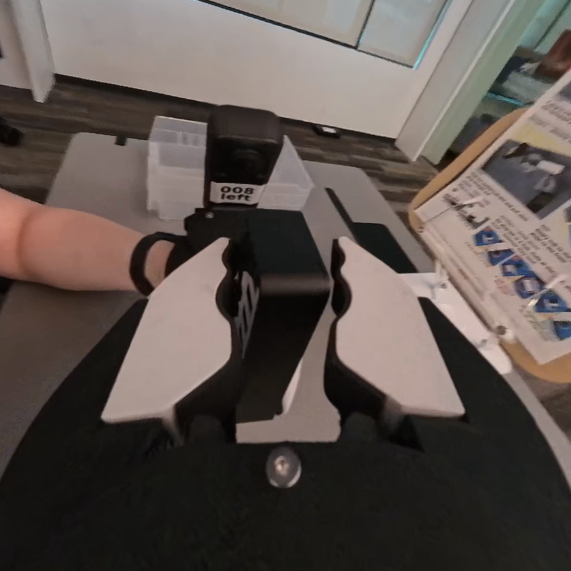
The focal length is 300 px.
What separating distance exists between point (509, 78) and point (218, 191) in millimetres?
3897

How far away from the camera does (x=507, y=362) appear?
54.7 centimetres

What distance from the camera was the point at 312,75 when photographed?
264.3 centimetres

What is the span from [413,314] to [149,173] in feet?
1.992

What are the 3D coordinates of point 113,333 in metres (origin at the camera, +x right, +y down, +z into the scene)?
(-0.046, 0.012, 0.083)

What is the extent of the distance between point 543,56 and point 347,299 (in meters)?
4.034

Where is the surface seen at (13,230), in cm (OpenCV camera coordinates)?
(-30.9, -6.5, 33.8)

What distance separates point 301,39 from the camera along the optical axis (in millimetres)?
2388

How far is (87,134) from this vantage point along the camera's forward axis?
638mm

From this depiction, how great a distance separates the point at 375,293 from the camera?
0.095 m

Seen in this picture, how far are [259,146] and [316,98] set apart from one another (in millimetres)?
3220

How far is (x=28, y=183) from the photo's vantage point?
146.4 cm

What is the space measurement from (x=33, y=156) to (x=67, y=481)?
2.173 m

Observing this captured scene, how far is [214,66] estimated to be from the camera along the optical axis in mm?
2384

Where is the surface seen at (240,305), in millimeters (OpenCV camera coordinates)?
(-18, 7, 120)

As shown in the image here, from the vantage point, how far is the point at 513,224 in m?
0.403

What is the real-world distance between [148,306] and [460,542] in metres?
0.085

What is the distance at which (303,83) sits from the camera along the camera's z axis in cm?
267.6
